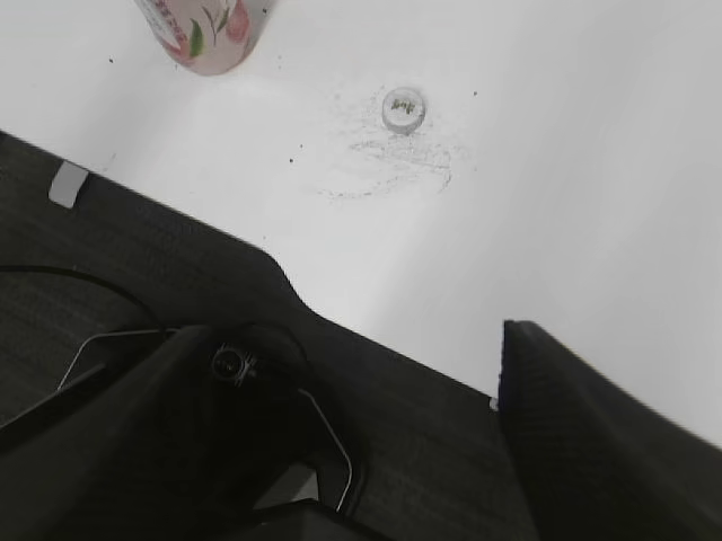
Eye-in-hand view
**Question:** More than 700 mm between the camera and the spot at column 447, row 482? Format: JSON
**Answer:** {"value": true}

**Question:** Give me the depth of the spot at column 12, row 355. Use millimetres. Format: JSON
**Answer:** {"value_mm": 1204}

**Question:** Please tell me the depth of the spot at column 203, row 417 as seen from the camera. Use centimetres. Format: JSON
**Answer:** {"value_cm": 11.2}

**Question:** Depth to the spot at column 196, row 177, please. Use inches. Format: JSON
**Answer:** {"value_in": 15.9}

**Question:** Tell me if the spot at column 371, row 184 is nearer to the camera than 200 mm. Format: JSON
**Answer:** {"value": false}

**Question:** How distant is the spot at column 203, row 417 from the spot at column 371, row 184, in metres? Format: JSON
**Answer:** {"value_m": 0.296}

